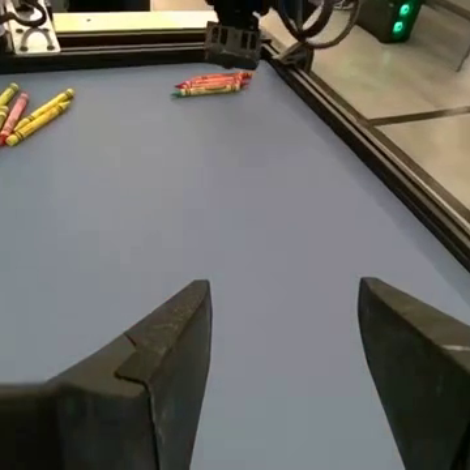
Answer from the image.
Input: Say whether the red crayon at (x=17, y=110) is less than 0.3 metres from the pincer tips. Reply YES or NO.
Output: NO.
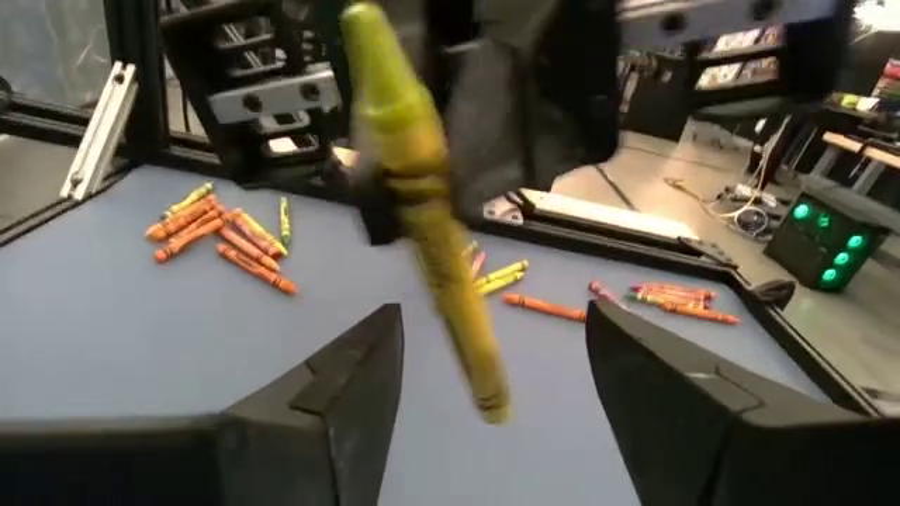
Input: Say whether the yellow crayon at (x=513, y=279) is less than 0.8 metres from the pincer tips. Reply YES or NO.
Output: YES.
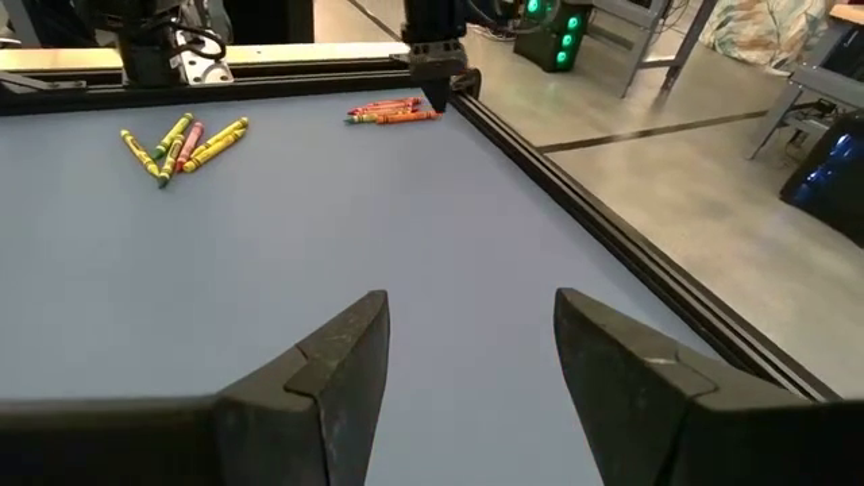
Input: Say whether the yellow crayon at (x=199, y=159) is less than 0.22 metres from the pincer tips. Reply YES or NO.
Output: NO.
